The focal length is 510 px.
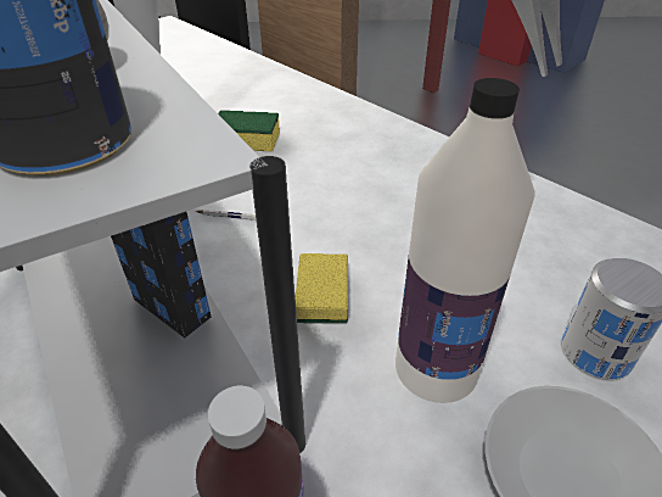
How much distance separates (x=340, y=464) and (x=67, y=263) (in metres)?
0.42

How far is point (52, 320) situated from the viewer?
1.887 feet

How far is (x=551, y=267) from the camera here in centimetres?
65.3

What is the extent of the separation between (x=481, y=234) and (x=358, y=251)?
0.32 m

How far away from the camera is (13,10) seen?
0.21m

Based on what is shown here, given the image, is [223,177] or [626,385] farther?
[626,385]

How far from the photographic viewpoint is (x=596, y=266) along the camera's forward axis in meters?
0.50

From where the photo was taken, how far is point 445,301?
1.360 ft

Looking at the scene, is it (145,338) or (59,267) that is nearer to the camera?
(145,338)

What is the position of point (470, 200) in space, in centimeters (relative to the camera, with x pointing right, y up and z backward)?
(9.8, 3.4, -35.3)

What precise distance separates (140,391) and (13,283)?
0.864ft

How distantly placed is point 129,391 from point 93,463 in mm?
72

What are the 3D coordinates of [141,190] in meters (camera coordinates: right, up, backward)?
(-0.096, 0.030, -0.258)

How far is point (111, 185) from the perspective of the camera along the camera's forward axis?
0.859 ft

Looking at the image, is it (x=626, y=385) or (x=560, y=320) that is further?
(x=560, y=320)

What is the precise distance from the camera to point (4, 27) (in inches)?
8.55

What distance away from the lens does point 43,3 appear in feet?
0.72
